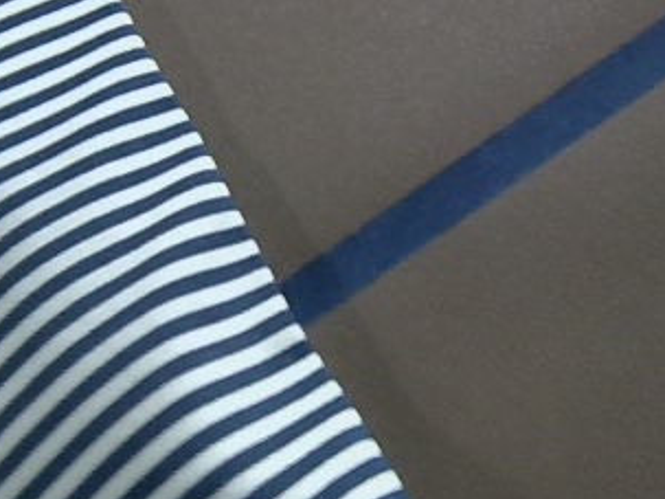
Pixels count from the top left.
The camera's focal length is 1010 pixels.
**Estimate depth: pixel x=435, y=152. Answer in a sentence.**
Relative to the camera, pixel x=435, y=152 sits at a depth of 7.5 in.

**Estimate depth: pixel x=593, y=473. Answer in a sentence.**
Relative to the camera, pixel x=593, y=473 sits at a depth of 6.7 in.

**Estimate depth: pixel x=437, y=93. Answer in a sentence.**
Relative to the camera, pixel x=437, y=93 sits at a depth of 7.6 in.

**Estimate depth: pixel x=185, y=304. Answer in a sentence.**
Relative to the camera, pixel x=185, y=304 sits at a depth of 7.2 in.

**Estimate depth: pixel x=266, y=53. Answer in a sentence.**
Relative to the camera, pixel x=266, y=53 sits at a depth of 8.2 in.

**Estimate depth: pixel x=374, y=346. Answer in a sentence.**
Relative to the camera, pixel x=374, y=346 sits at a depth of 7.4 in.

